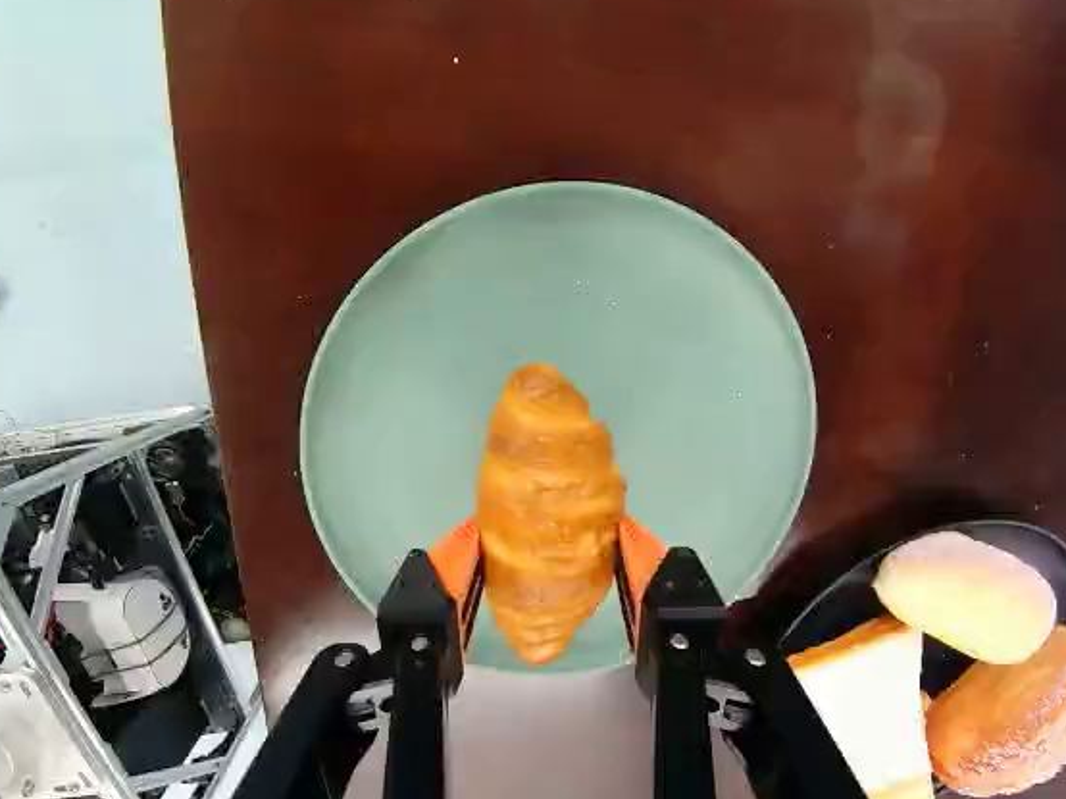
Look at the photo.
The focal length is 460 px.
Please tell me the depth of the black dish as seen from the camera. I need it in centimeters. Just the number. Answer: 29.1
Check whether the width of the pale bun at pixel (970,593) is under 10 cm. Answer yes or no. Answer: yes
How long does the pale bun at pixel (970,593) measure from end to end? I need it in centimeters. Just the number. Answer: 9.9
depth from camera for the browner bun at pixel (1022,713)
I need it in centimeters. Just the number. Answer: 27.0
